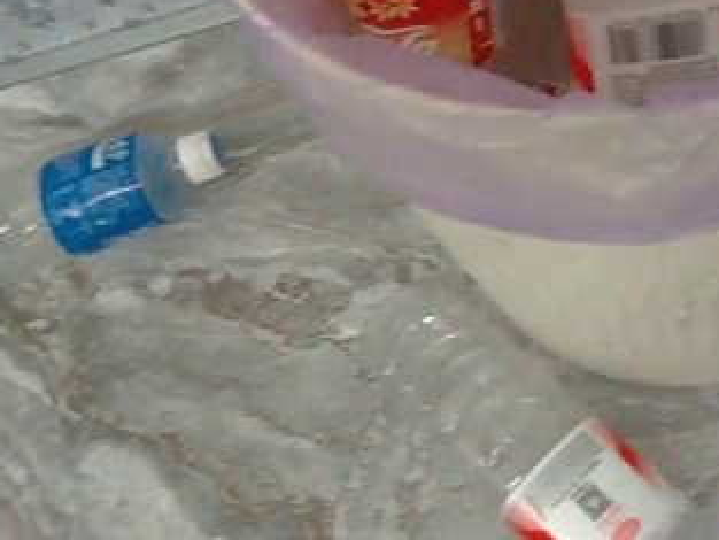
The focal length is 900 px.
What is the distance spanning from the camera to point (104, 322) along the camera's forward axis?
22.40 inches

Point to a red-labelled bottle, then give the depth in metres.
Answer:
(586, 497), 0.386 metres

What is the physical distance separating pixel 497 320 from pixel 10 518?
31.6 centimetres

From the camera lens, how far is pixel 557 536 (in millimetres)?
386

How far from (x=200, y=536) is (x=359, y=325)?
0.146 meters

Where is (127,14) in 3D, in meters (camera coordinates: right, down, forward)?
(-0.180, -0.198, 0.671)

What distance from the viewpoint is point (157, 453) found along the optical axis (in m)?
0.525

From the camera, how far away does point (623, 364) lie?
414mm

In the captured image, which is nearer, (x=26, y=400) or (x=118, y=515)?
(x=118, y=515)

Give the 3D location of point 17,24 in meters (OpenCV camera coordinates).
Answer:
(-0.268, -0.192, 0.670)

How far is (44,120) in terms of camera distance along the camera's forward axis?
2.138 feet

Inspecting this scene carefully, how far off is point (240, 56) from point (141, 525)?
0.314 m

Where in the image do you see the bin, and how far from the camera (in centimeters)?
[690,290], 29.9 centimeters

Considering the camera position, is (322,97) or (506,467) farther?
(506,467)

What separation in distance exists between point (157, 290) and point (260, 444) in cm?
12.6

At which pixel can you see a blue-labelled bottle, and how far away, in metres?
[104,191], 0.534 metres

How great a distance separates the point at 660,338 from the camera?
1.165ft

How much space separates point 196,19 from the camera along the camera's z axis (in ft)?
2.117

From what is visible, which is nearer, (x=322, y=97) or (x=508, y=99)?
(x=508, y=99)

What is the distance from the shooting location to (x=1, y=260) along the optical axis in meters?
0.581
